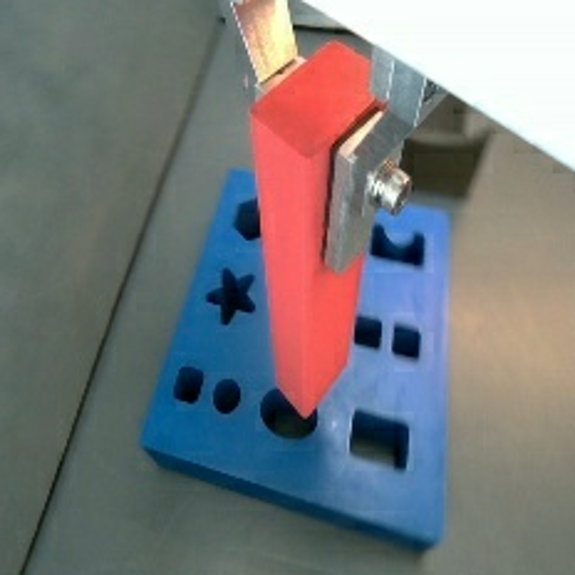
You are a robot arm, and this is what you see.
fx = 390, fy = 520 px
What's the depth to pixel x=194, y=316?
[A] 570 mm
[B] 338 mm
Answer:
B
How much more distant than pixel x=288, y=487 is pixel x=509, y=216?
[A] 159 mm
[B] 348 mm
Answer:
A
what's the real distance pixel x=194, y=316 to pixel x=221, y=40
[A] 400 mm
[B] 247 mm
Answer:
A
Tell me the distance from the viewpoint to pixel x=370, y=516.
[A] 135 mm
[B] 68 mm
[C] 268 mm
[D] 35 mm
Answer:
C
